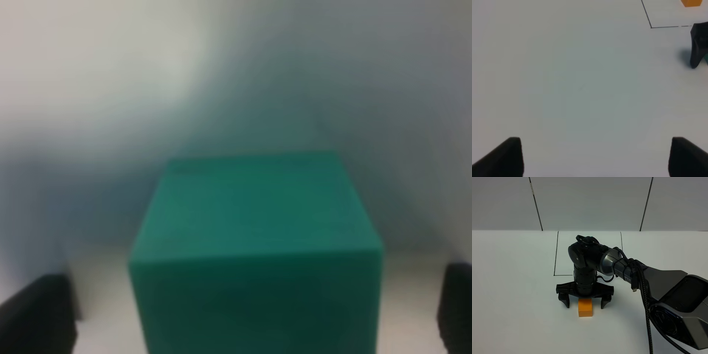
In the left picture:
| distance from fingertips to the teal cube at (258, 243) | 4.2 cm |
